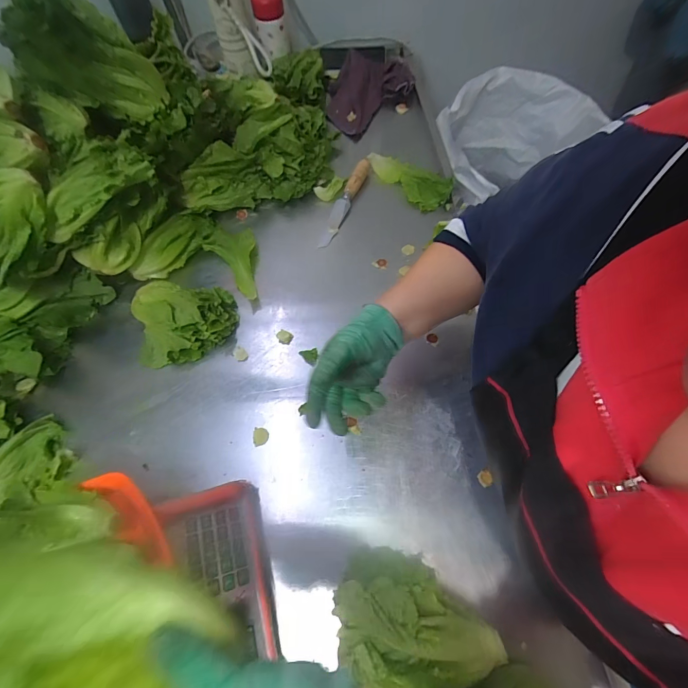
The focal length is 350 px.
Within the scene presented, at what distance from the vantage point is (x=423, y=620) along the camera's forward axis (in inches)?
13.92

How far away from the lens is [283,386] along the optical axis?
52.2cm

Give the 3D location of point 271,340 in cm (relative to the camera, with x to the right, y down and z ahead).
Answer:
(-11.5, -0.4, 55.6)

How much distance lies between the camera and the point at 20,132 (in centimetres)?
44.5

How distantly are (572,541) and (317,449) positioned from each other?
31.2cm

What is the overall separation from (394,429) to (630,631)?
302 mm

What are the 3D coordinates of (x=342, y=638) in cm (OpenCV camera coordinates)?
(-0.1, 30.3, 35.7)

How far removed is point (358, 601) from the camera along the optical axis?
0.367 metres

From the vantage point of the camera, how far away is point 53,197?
18.60 inches

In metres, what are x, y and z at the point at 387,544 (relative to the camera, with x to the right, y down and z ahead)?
(0.053, 0.247, 0.428)

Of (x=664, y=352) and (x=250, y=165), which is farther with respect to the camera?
(x=250, y=165)

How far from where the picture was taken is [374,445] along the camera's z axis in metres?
0.478

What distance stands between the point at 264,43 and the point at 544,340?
961 mm

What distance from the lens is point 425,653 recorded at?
0.331m

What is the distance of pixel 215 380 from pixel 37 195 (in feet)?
1.076

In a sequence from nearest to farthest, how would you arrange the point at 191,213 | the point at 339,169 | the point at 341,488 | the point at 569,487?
the point at 569,487
the point at 341,488
the point at 191,213
the point at 339,169

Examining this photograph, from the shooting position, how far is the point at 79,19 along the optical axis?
46.1 centimetres

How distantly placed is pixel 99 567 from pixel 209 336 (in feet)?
1.224

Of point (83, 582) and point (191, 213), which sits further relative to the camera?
point (191, 213)

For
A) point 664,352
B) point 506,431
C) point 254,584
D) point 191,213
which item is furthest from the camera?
point 191,213

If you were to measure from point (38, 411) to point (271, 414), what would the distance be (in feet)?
1.148

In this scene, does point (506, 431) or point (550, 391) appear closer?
point (550, 391)

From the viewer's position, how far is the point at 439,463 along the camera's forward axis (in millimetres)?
463
